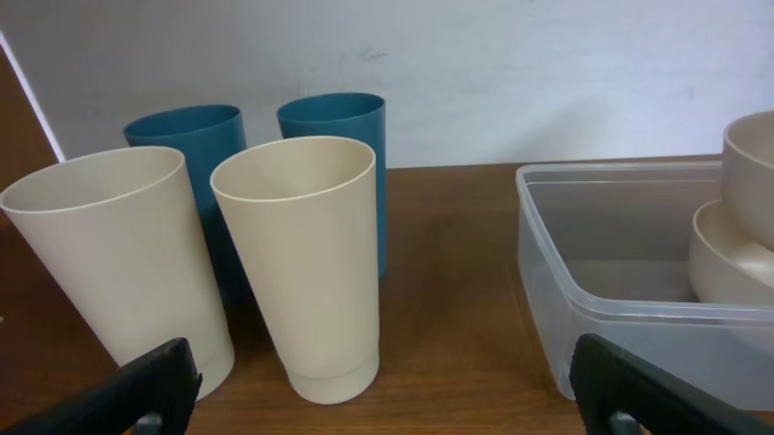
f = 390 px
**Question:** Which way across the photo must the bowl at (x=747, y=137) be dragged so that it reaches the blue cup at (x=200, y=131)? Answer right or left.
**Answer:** Left

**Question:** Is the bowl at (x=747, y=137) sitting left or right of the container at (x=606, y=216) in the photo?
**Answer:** Right

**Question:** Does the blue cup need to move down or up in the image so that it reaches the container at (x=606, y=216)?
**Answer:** Down

